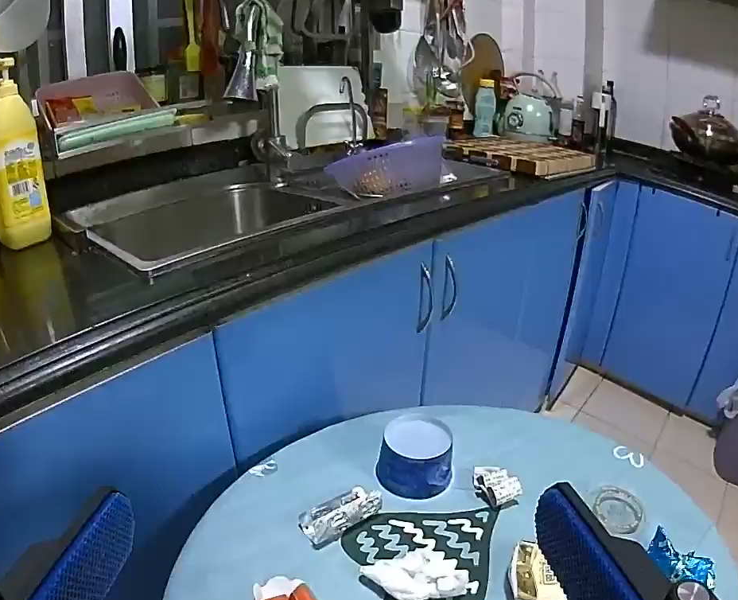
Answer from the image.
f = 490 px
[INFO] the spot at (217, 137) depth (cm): 98.5
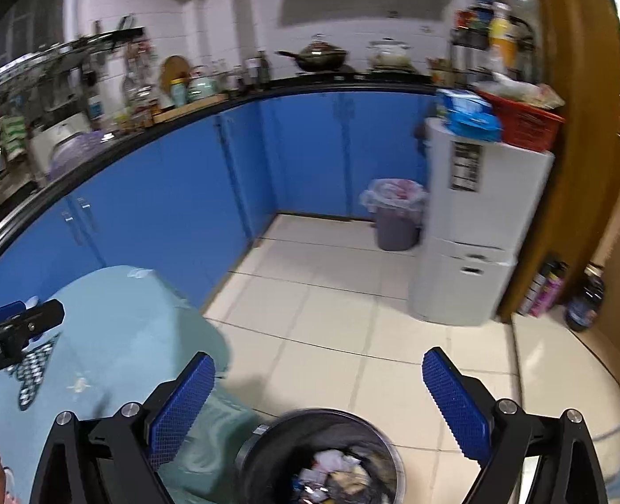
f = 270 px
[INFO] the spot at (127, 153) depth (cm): 66.0
